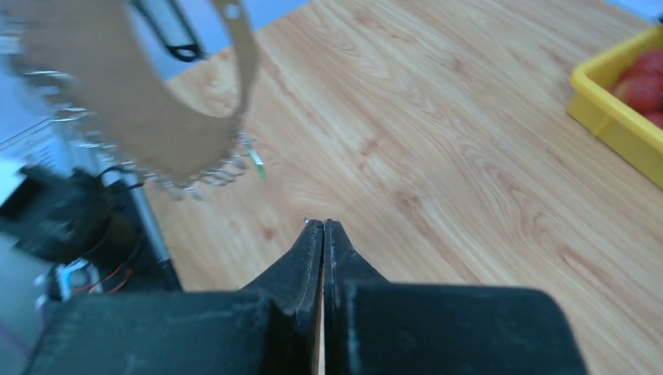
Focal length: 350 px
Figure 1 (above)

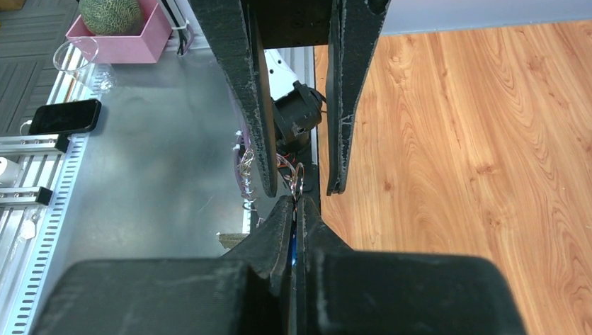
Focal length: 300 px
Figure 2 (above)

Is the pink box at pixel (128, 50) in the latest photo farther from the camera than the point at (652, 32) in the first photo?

Yep.

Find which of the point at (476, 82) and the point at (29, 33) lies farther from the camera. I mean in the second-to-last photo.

point at (476, 82)

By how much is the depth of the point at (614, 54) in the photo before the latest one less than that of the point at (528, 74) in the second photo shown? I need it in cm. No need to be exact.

19

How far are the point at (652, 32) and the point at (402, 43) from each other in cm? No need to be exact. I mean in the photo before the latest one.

29

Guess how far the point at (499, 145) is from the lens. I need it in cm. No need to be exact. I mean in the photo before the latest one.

43

